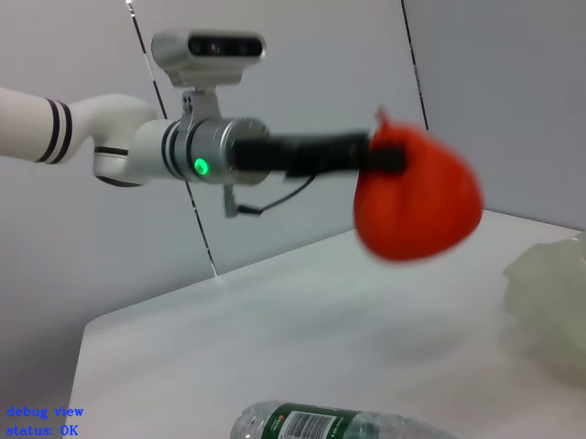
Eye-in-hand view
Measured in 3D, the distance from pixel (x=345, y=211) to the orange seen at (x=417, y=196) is 0.54 m.
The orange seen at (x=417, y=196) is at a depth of 0.38 m.
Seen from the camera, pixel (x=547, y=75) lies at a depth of 0.64 m.
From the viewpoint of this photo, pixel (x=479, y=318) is 0.52 m away.
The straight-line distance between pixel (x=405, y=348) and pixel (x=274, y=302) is 0.23 m.
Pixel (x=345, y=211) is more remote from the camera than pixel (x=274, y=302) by 0.22 m.
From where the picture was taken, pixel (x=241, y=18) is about 0.81 m away.
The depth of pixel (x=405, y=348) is 0.50 m.
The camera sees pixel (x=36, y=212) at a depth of 0.80 m.
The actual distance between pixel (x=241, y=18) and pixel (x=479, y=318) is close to 0.54 m.
